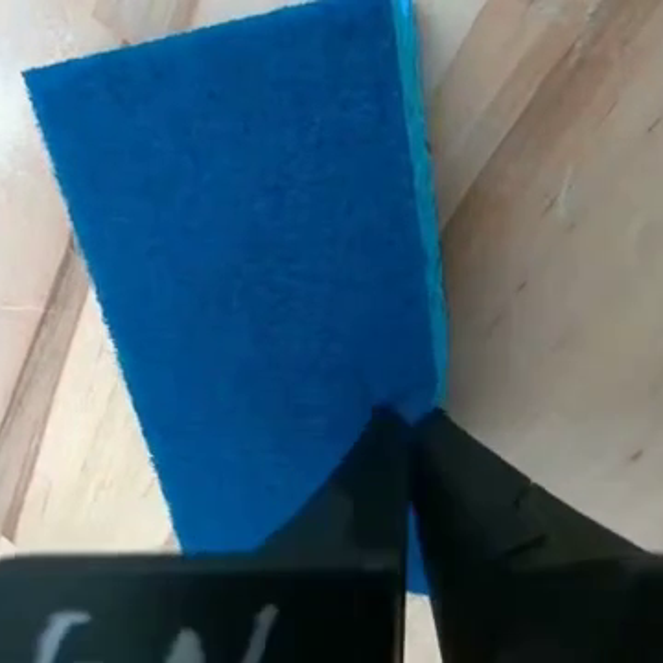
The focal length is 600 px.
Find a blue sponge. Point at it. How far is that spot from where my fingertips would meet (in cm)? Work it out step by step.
Where the fingertips would meet: pixel (413, 441), depth ≈ 11.0 cm
Blue sponge: pixel (245, 277), depth ≈ 10.0 cm
Ahead = object depth − fingertip depth = 10.0 − 11.0 = -1.0 cm
Right of the fingertips ≈ -2.9 cm
Down from the fingertips ≈ -2.9 cm
Total distance = √(ahead² + right² + down²) = √((-1.0)² + (-2.9)² + (-2.9)²) = 4.2 cm
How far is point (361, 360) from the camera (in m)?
0.101
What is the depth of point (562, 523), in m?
0.064
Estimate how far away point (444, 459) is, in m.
0.082
